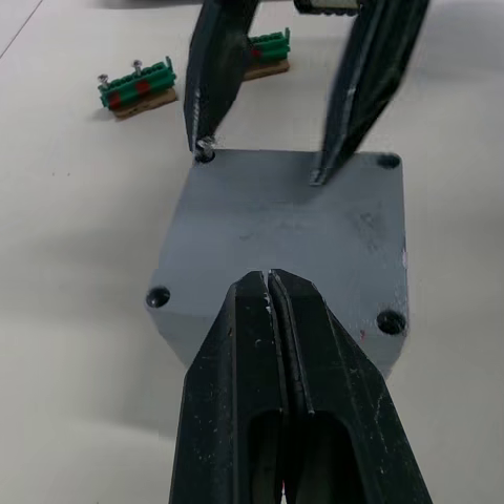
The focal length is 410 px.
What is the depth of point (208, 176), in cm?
14.2
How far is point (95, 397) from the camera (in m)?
0.16
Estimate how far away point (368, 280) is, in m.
0.11
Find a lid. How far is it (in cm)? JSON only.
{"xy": [288, 222], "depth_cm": 12.6}
